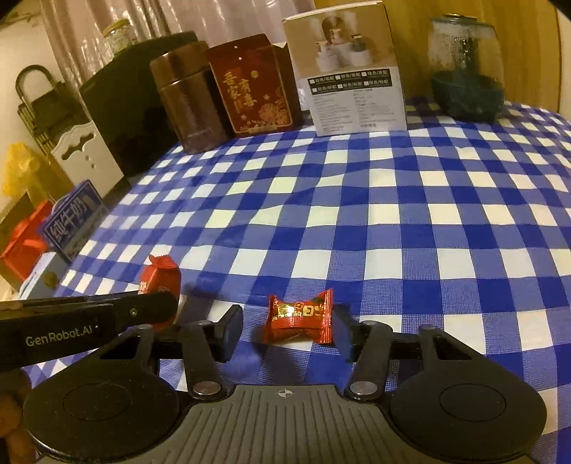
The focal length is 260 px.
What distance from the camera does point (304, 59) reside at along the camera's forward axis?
28.6 centimetres

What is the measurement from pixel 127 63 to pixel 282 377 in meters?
0.775

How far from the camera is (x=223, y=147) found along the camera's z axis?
1.397ft

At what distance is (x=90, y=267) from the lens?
0.285 m

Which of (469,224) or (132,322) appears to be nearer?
(132,322)

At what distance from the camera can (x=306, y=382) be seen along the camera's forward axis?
0.141 meters

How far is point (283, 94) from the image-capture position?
1.178ft

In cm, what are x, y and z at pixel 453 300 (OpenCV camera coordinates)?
(11.0, 3.5, 14.5)

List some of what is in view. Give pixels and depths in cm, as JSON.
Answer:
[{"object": "crinkled red-and-gold wrapped candy", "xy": [298, 317], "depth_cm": 15.3}]

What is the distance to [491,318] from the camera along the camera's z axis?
0.127 m

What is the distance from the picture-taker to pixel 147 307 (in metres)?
0.142

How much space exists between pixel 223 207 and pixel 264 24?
1.231 metres

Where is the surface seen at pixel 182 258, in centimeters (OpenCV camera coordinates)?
(-9.9, 1.2, 24.8)

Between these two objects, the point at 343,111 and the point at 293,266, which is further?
the point at 343,111

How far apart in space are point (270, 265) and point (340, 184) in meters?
0.117

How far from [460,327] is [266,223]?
18.8cm

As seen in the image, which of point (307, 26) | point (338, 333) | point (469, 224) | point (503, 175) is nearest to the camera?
point (338, 333)

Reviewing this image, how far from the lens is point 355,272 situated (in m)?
0.186
